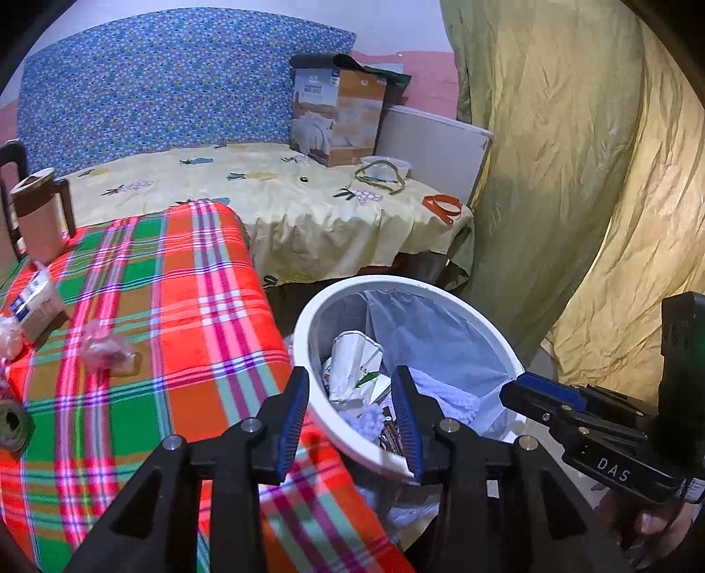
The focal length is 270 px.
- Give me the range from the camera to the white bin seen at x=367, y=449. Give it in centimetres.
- 16.0 centimetres
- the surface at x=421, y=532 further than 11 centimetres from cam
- yes
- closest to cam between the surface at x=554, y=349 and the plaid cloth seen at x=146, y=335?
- the plaid cloth seen at x=146, y=335
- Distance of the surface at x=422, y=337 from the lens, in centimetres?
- 35.7 centimetres
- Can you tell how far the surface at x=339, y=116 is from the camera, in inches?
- 40.1 inches
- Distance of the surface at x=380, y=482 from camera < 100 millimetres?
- no
